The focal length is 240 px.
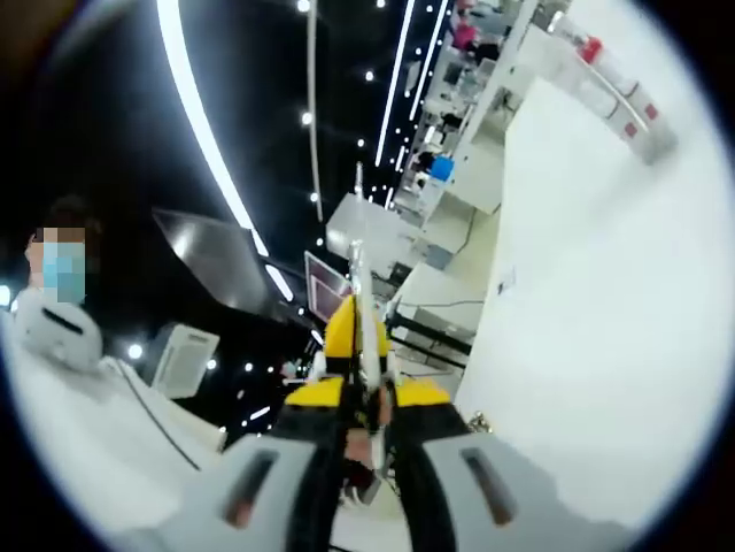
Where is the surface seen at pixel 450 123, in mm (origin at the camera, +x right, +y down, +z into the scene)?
(1871, -3444, 4521)

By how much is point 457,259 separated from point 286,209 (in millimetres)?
2791

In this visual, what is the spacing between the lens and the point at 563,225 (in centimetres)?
27.5

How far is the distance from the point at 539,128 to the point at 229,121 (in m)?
2.544

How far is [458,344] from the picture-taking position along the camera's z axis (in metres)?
0.734

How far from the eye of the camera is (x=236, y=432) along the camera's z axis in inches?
163.21

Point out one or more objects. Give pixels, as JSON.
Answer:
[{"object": "table", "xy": [597, 345]}]

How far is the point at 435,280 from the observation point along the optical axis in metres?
1.981

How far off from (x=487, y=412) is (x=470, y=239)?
3.414 meters

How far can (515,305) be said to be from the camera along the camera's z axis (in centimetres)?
35.1

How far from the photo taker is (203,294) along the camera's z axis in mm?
2575

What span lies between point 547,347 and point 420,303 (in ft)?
5.530

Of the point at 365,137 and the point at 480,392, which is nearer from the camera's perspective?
the point at 480,392

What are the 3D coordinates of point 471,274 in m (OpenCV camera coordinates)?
(1.214, 0.007, 2.684)

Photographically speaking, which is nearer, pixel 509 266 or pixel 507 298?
pixel 507 298

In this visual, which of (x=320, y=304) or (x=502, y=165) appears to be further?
(x=502, y=165)

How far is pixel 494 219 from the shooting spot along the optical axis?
2606mm

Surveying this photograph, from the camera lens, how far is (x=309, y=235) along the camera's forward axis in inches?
179.46
